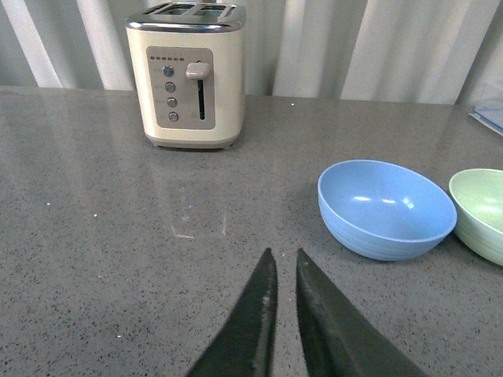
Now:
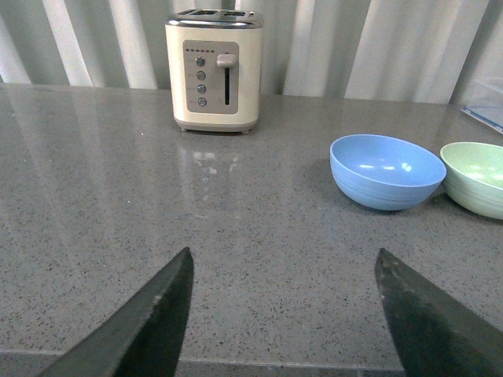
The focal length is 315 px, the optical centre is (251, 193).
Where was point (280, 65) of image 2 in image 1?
[270, 62]
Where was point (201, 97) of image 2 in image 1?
[172, 111]
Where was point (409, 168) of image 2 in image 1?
[411, 205]
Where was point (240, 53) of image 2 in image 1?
[214, 61]
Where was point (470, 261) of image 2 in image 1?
[485, 334]
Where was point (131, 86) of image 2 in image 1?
[105, 87]
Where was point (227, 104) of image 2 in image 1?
[202, 118]
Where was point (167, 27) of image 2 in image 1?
[128, 30]
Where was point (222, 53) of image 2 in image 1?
[193, 62]
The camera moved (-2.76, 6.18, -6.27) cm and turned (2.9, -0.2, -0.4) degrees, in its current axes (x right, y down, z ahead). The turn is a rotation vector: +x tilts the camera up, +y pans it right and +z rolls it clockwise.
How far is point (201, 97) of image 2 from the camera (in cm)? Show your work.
In image 1: (172, 111)
Lens distortion: small
With the camera's turn undone = (172, 111) rotated by (-2.9, 0.2, 0.4) degrees = (175, 127)
Shift in y = 127 - 97 = 30 px
Pixels from centre = 127 - 193 = -66 px
Depth = (focal length * move down - pixels from centre * move ahead) / shift = (315 * 6.18 - (-66) * (-6.27)) / 30 = (1946.7 - 413.82) / 30 = 1532.88 / 30 = 51.1 cm
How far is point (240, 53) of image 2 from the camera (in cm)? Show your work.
In image 1: (214, 61)
Lens distortion: small
With the camera's turn undone = (214, 61) rotated by (-2.9, 0.2, 0.4) degrees = (217, 79)
Shift in y = 79 - 53 = 26 px
Pixels from centre = 79 - 193 = -114 px
Depth = (focal length * move down - pixels from centre * move ahead) / shift = (315 * 6.18 - (-114) * (-6.27)) / 26 = (1946.7 - 714.78) / 26 = 1231.92 / 26 = 47.4 cm
